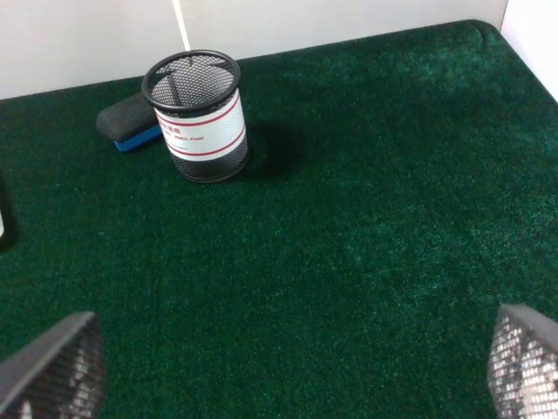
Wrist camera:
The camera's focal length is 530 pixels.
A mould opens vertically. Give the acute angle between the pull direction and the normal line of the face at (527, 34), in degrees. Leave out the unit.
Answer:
82
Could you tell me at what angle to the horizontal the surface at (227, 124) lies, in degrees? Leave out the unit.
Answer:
89
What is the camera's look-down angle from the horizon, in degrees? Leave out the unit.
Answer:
49
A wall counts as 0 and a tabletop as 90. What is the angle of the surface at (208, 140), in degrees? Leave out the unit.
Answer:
0
